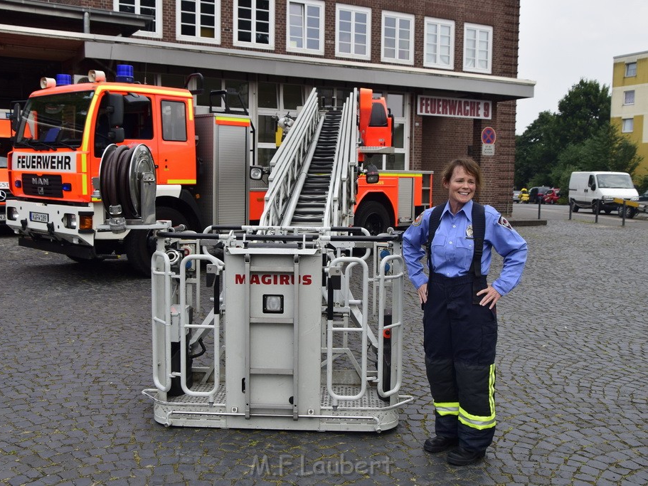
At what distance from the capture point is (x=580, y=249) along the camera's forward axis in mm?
16396

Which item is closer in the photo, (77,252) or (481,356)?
(481,356)

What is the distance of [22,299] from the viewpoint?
29.4 ft

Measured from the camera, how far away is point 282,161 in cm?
976

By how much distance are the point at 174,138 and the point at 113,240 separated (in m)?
1.79

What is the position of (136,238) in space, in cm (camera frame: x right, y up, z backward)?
(-280, 7, -1050)

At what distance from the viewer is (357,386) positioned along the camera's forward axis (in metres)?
5.50

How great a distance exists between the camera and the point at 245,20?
2087 centimetres

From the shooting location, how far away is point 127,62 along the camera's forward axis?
58.6 feet

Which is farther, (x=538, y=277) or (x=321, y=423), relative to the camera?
(x=538, y=277)

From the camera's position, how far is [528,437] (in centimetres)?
470

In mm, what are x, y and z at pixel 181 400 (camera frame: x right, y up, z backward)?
(-1009, -1120, -4997)

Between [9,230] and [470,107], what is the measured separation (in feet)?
49.0

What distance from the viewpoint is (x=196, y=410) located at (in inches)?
188

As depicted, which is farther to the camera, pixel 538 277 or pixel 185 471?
pixel 538 277

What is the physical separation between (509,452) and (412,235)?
1.50 metres

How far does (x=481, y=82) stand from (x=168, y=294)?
2010cm

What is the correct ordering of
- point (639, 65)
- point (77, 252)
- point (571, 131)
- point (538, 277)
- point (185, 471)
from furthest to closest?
point (571, 131), point (639, 65), point (538, 277), point (77, 252), point (185, 471)

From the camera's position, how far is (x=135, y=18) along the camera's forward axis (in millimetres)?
17624

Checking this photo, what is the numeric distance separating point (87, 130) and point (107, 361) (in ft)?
14.7

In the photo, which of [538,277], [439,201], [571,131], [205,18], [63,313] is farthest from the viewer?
[571,131]

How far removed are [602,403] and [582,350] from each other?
1642 millimetres

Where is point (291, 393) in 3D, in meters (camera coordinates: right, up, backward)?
(-0.21, -0.99, -4.64)
